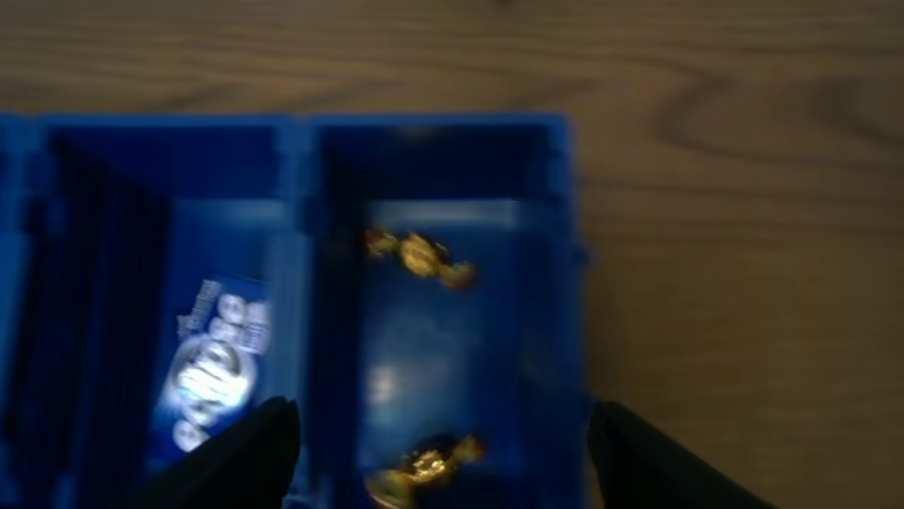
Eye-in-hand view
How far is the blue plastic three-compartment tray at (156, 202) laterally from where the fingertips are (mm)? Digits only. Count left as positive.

152

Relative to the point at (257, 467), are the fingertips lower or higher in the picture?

higher

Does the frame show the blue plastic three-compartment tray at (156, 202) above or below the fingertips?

above

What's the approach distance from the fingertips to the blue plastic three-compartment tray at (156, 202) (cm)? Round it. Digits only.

14

